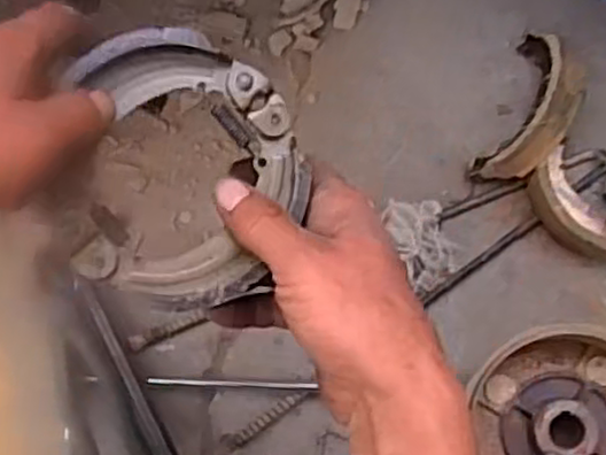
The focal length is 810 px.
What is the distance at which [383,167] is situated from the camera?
0.627 meters

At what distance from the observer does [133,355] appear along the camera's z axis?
0.602 metres

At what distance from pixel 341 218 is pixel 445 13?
35.0cm

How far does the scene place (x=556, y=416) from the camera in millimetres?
538

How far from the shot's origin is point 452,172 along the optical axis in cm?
61.9

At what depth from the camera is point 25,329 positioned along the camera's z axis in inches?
24.41

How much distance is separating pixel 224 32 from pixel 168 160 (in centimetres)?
11.0

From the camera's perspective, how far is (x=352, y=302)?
0.319m

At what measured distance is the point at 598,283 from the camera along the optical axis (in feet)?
1.945

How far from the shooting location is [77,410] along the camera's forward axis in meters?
0.603

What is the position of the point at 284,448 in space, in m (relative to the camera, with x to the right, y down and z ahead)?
(-0.015, 0.167, 0.592)

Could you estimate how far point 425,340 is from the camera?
12.68 inches

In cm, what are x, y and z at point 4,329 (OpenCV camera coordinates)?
(-23.7, 8.2, 62.6)

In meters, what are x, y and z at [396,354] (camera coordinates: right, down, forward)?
(0.037, 0.051, 0.318)

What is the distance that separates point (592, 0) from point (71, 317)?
18.48 inches
